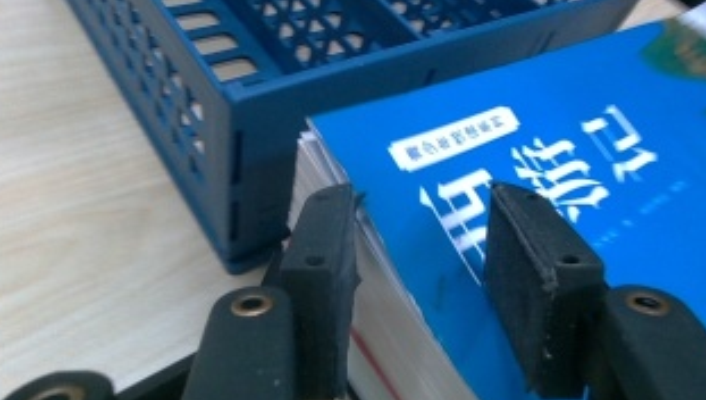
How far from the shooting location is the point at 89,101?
0.251 meters

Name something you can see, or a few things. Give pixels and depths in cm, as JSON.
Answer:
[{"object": "book", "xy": [688, 182], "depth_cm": 15.5}]

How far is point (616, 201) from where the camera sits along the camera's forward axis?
0.454 ft

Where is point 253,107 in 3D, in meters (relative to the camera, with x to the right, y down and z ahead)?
(-0.029, -0.027, 0.145)

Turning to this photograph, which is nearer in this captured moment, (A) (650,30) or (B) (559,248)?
(B) (559,248)

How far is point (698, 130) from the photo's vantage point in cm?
17.1

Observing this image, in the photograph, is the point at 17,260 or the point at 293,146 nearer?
the point at 293,146

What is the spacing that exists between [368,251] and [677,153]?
0.120 metres

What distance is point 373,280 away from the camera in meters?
0.118

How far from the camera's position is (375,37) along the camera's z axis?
0.208m

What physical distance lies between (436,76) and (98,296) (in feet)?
0.519

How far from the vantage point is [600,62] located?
7.09 inches

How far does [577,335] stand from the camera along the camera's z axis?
7.3 cm

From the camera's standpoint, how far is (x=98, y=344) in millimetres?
184

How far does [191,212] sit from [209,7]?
149mm

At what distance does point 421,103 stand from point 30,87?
20.7 cm

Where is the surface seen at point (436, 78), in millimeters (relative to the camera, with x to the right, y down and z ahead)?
(34, -49, 198)

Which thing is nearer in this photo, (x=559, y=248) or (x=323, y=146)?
(x=559, y=248)
